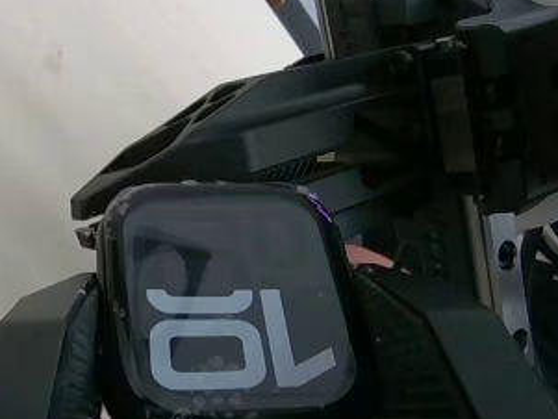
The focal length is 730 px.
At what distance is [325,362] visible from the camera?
0.289 feet

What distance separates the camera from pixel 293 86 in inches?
5.07

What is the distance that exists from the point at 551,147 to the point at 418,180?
0.025 m

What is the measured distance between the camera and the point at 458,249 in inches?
5.77

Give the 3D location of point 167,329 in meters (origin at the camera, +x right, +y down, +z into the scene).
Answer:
(-0.014, 0.014, 0.087)

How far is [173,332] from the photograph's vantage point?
3.42 inches

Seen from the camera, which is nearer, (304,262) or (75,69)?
(304,262)

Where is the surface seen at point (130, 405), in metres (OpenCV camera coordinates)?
(-0.017, 0.022, 0.080)

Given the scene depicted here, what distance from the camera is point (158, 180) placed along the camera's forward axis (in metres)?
0.115

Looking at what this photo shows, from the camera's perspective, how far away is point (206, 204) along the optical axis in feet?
0.329

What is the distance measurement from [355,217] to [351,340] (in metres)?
0.051

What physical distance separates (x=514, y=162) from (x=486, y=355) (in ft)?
0.246

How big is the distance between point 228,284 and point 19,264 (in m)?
0.115

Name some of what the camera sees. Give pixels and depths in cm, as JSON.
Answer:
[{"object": "watch", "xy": [228, 316], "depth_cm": 9.0}]

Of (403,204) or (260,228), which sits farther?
(403,204)

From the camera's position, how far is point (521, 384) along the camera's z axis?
6.9cm

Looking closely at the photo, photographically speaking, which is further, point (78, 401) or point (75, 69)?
point (75, 69)

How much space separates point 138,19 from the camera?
0.331 meters
